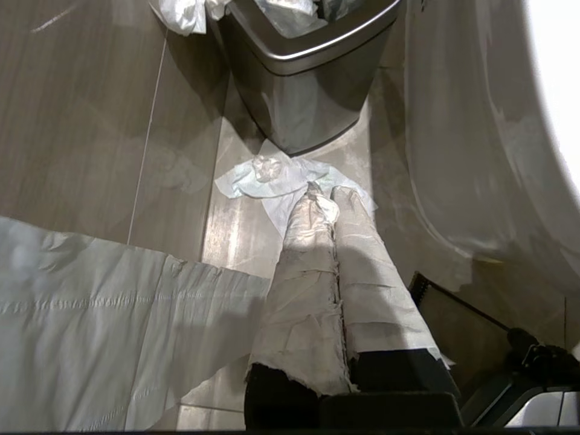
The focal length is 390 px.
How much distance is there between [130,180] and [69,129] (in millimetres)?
102

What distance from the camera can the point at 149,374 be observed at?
0.218 m

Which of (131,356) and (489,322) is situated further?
(489,322)

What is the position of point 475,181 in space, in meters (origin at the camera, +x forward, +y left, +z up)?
(0.533, -0.249, 0.048)

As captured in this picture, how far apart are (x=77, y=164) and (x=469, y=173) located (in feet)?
1.542

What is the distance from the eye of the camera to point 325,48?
1.337 feet

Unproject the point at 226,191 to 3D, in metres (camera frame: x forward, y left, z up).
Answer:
(0.690, 0.110, 0.044)

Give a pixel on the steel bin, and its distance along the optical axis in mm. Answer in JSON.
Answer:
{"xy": [313, 66], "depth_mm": 429}

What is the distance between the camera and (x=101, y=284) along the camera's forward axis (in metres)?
0.154

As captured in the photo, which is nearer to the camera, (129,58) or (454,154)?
(129,58)

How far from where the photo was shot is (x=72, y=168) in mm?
287

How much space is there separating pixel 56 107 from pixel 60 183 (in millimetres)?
51

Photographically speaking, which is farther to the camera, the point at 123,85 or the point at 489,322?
the point at 489,322

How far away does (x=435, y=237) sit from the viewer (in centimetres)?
68.2

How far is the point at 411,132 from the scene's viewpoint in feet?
2.304

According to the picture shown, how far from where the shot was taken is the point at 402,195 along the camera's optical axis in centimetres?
69.8

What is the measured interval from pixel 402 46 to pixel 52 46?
2.149ft

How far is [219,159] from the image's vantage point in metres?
0.704
